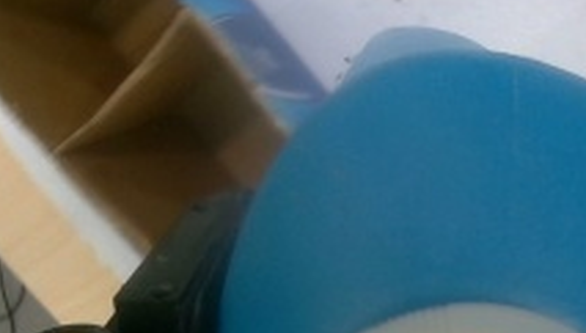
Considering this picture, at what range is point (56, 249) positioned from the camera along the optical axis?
518 mm

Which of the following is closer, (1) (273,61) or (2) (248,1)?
(1) (273,61)

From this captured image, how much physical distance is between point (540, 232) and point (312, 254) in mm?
28

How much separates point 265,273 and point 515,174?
34mm

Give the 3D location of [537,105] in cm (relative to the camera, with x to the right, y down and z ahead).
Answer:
(3.2, -0.8, 7.6)

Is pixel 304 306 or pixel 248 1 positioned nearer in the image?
pixel 304 306

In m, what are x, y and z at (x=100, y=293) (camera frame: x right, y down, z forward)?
(-0.161, 0.108, 0.519)

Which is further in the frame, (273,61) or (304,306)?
(273,61)

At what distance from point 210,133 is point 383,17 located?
0.149 meters

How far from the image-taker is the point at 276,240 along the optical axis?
0.078m

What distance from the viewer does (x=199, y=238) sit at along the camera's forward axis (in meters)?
0.091

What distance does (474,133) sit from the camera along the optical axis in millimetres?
74

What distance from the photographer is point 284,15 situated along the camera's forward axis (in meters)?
0.426

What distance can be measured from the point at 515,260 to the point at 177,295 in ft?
0.136

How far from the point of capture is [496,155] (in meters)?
0.072

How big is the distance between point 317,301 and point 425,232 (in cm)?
1.6

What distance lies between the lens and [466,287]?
0.067 meters

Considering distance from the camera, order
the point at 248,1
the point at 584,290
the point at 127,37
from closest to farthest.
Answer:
1. the point at 584,290
2. the point at 248,1
3. the point at 127,37

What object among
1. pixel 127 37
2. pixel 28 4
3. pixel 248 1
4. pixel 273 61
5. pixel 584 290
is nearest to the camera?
pixel 584 290

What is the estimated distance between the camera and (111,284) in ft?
1.690

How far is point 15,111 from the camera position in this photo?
0.973 ft

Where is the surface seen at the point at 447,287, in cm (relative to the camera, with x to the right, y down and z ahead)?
(1.8, 1.4, 6.7)
